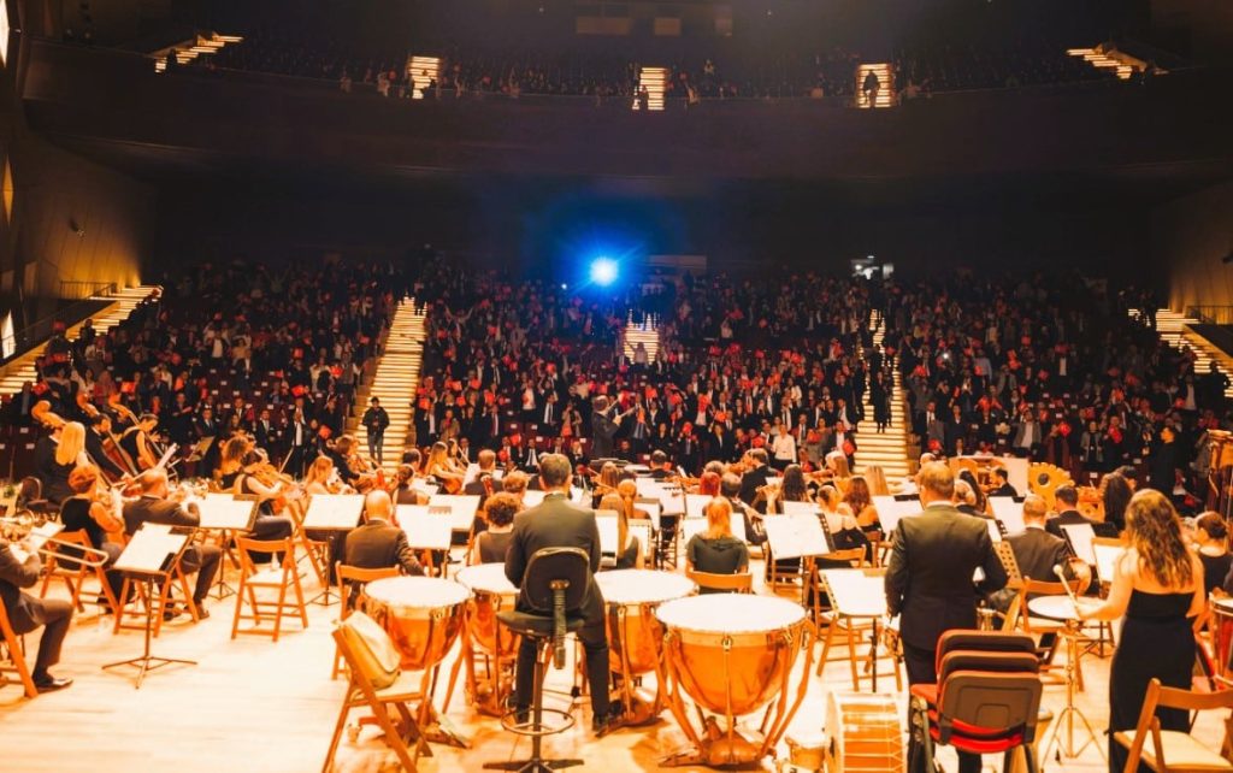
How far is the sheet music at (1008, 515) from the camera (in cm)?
768.0
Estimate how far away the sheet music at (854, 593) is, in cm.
557.8
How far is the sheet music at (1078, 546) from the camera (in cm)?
651.2
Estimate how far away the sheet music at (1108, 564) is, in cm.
564.5
